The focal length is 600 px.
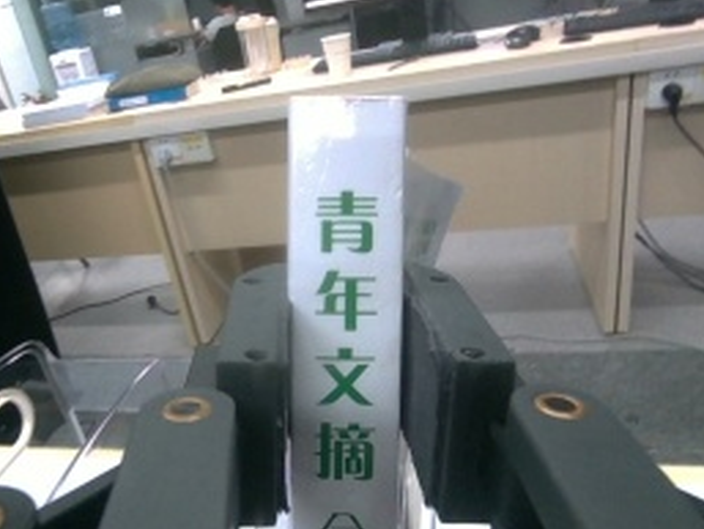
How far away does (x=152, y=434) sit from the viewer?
0.202ft

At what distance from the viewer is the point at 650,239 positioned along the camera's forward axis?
2013 mm

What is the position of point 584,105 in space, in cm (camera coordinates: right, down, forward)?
(50.2, -34.6, 136.0)

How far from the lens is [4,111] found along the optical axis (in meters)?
1.88

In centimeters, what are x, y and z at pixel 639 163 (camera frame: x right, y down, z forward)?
(63.7, -22.6, 140.7)

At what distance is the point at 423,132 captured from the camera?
142.4cm

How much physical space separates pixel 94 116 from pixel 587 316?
146.8cm

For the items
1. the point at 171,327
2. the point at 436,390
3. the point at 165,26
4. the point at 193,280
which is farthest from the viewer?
the point at 165,26

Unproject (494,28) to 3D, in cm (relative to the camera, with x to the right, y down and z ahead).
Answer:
(40.5, -67.9, 177.6)

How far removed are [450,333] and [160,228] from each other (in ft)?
5.45

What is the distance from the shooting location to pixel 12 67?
14.306 feet

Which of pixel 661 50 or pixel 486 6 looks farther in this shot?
pixel 486 6

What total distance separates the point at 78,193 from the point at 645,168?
1456mm

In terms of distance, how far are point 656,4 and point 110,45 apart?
4069 mm

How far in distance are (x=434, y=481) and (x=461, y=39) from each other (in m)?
1.67

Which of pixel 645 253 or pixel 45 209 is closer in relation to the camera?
pixel 45 209

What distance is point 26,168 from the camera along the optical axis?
5.302 feet

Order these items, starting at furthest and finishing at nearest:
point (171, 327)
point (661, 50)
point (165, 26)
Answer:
point (165, 26) > point (171, 327) > point (661, 50)

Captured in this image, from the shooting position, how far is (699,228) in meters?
2.07

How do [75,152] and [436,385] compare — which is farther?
[75,152]

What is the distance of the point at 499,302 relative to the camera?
1855 mm

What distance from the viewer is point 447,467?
0.08 m

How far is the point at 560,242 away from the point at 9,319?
1.76 meters
